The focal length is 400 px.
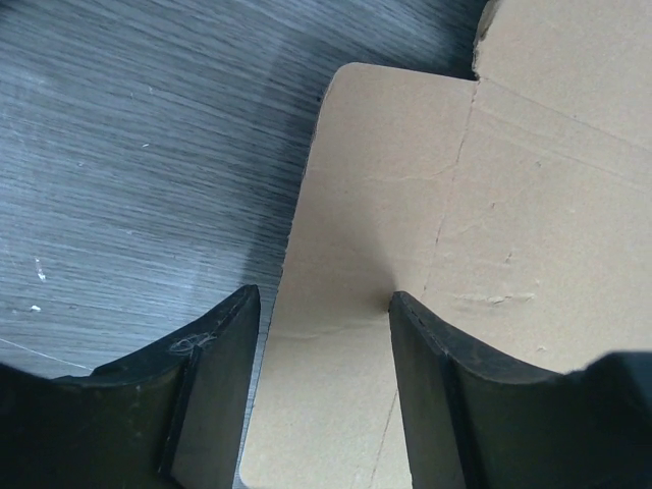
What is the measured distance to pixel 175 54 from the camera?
13.3 centimetres

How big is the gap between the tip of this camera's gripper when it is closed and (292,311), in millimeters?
13

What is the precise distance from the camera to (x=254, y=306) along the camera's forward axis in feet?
0.451

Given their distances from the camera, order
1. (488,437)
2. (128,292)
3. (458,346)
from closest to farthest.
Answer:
(488,437)
(458,346)
(128,292)

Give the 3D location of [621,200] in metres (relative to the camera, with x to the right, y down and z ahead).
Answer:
(0.140, -0.022, 0.188)

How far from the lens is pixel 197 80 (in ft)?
0.452

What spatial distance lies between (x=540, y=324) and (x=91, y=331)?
203 mm

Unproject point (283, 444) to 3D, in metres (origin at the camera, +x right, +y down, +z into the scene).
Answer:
(-0.019, 0.085, 0.171)

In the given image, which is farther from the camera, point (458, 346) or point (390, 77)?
point (390, 77)

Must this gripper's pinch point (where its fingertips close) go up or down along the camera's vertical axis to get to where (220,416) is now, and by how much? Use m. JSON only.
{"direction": "down", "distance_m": 0.024}

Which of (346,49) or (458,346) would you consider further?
(346,49)

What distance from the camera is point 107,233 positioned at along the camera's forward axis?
0.496 ft

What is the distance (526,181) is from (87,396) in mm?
171

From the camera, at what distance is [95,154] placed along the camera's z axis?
139 millimetres

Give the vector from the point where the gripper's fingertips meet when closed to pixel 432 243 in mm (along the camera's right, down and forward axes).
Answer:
(44, -18, 10)

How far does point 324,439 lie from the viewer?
174 millimetres

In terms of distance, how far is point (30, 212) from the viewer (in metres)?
0.140

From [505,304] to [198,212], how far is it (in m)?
0.140

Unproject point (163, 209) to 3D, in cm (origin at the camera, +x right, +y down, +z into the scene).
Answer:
(-6.3, -1.4, 15.3)

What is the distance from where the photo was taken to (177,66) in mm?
134

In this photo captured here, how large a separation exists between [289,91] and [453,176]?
71mm

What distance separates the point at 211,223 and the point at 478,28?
129mm

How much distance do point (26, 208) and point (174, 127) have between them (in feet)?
0.195

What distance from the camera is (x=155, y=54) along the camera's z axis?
0.131 metres

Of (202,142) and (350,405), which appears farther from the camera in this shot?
(350,405)

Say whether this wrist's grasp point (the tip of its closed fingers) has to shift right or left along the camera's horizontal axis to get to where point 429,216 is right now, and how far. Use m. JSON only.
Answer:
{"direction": "right", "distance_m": 0.042}

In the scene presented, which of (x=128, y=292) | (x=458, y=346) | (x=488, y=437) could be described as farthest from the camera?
(x=128, y=292)
